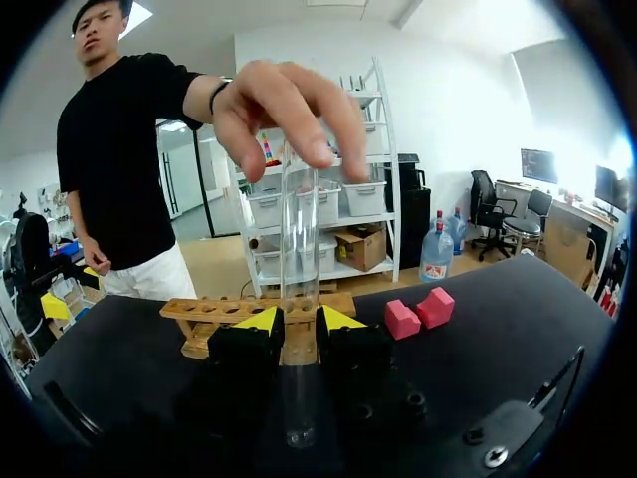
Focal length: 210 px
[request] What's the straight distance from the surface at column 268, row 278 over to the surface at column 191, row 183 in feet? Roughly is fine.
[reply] ~9 ft
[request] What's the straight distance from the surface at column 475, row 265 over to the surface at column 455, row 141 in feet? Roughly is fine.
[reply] ~4 ft
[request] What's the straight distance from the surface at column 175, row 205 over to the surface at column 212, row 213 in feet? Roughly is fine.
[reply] ~3 ft
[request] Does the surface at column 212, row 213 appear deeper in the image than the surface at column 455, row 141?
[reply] yes
